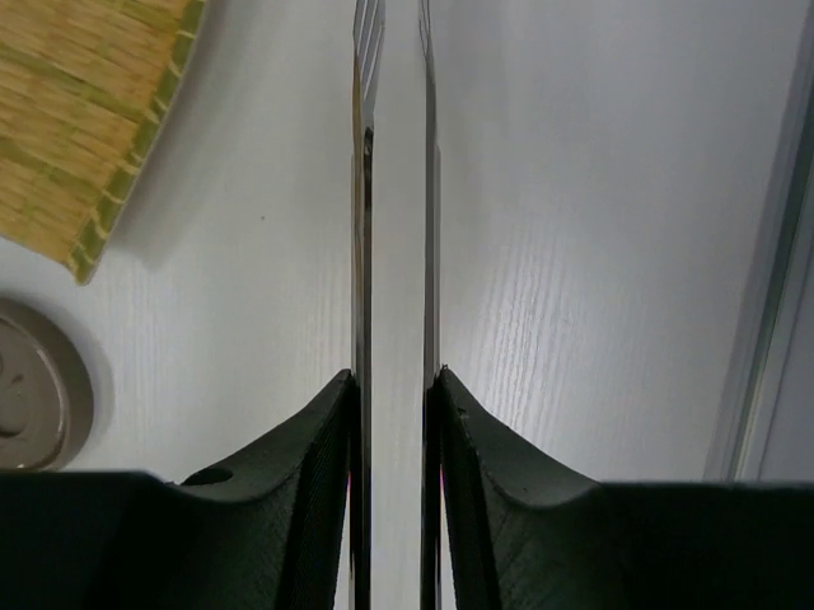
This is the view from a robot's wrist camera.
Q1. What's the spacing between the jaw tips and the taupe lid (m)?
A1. 0.248

